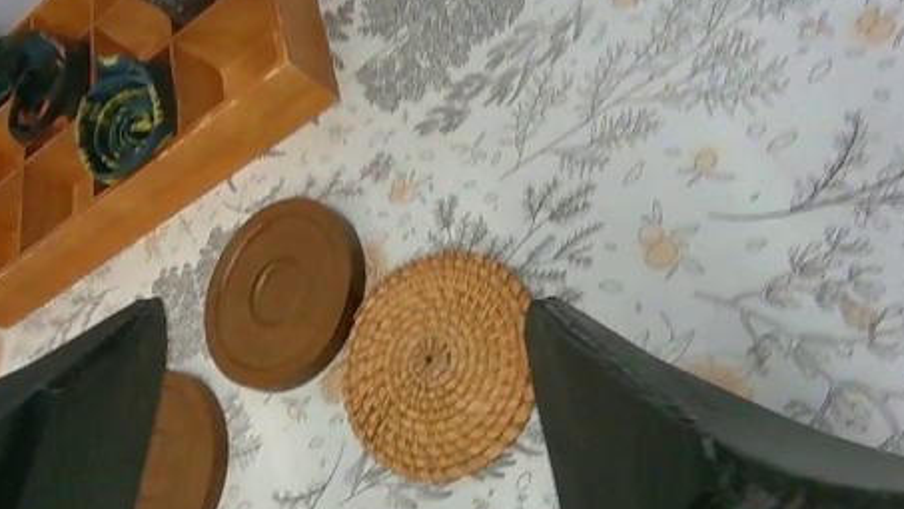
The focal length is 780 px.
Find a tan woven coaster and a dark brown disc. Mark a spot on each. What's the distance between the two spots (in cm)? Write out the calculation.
Tan woven coaster: pixel (438, 392), depth ~ 35.3 cm
Dark brown disc: pixel (288, 282), depth ~ 43.2 cm
Difference in the image plane ~ 8.6 cm
Depth difference = 43.2 - 35.3 = 7.9 cm
Straight-line distance = sqrt(difference in the image plane**2 + depth difference**2) = sqrt(8.6**2 + 7.9**2) = 11.7 cm
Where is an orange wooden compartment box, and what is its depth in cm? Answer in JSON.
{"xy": [256, 42], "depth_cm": 52.3}
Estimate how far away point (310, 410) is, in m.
0.401
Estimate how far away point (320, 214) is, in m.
0.429
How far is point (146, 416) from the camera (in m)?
0.137
